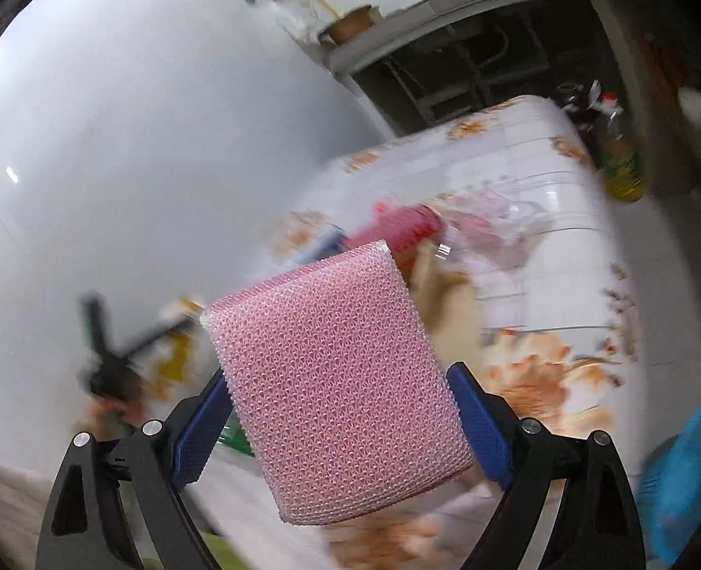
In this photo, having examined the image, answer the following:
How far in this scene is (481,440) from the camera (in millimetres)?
73

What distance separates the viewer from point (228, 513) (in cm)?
20.8

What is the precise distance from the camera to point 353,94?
960 mm

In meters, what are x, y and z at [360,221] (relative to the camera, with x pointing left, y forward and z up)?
(-0.016, 0.441, 0.100)

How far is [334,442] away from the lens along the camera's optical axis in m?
0.084

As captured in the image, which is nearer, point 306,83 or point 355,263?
point 355,263

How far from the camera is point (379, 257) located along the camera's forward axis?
0.109 meters

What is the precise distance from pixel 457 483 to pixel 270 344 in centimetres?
14.4

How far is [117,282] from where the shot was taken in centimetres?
38.1

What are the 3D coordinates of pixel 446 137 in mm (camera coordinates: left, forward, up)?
(-185, 469, 280)

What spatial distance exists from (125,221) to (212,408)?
51.2 cm

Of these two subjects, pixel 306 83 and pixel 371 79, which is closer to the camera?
pixel 306 83

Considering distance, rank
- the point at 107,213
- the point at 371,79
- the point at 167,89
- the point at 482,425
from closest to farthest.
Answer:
the point at 482,425 → the point at 107,213 → the point at 167,89 → the point at 371,79

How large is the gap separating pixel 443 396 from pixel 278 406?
0.188ft

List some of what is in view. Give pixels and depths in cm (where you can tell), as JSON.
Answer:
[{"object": "bottle", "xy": [620, 159]}, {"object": "pink mesh sponge", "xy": [338, 376]}, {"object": "can", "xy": [403, 228], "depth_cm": 23.6}, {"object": "clear plastic bag", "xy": [495, 228]}]

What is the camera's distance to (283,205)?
67.8cm

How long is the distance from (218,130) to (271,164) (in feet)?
0.545

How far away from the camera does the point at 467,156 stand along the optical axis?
38.1cm
